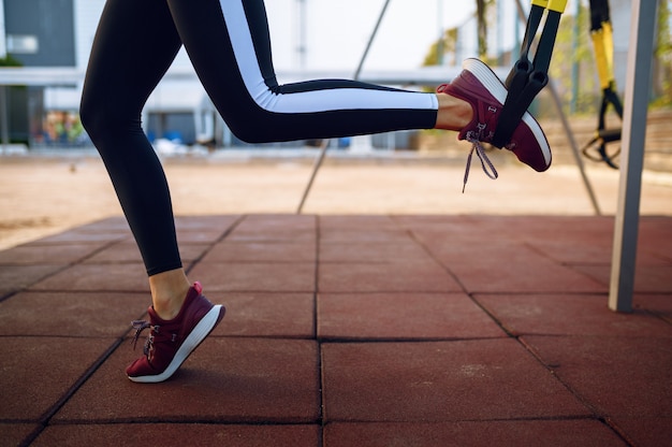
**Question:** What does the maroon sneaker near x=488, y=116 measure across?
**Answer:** 0.11 m, roughly.

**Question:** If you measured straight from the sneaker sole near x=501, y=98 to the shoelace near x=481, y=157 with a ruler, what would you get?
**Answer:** roughly 0.14 m

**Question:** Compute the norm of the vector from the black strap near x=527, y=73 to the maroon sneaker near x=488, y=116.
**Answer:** Just about 0.11 m.

